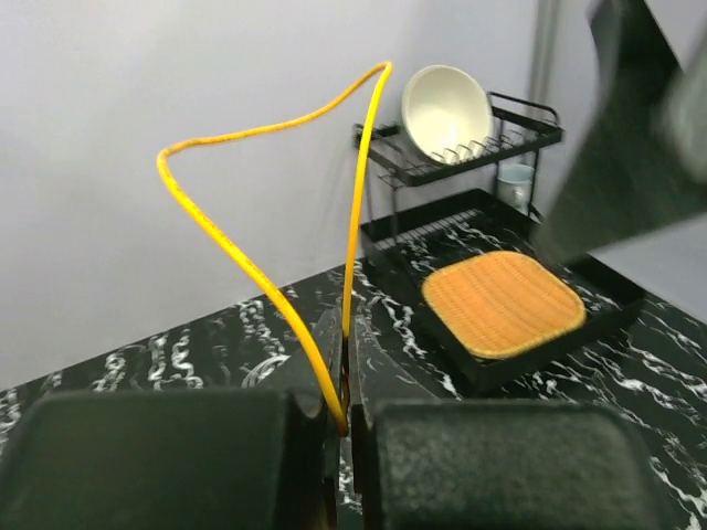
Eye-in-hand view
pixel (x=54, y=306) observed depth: 65.8 cm.
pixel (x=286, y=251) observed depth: 79.1 cm.
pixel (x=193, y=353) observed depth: 70.9 cm.
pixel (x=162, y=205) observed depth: 65.1 cm.
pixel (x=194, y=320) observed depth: 77.5 cm.
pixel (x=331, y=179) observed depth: 75.4 cm.
